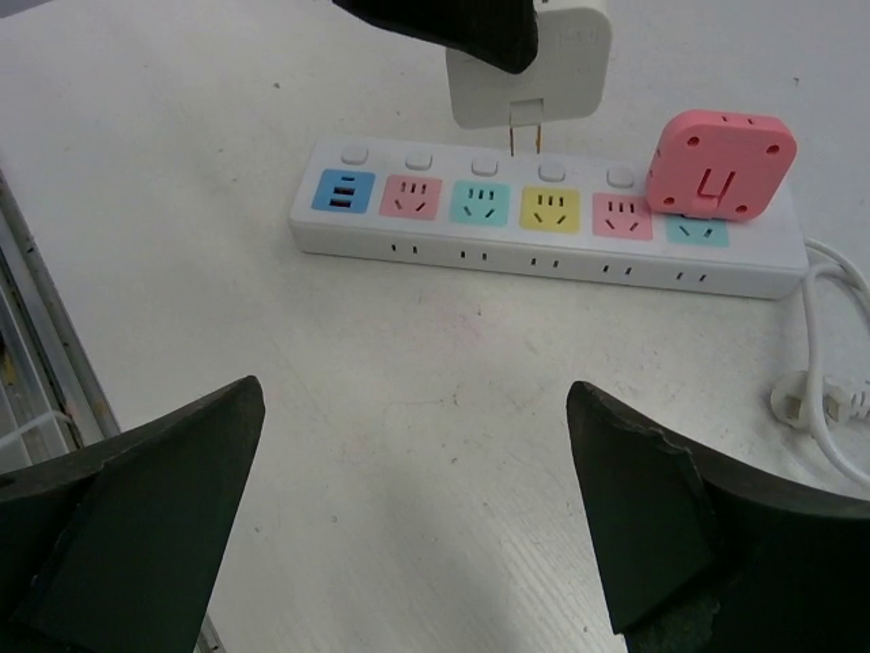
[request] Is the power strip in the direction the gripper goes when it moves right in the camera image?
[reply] yes
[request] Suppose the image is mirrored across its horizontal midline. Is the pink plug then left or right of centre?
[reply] right
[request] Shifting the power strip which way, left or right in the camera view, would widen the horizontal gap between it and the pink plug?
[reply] left
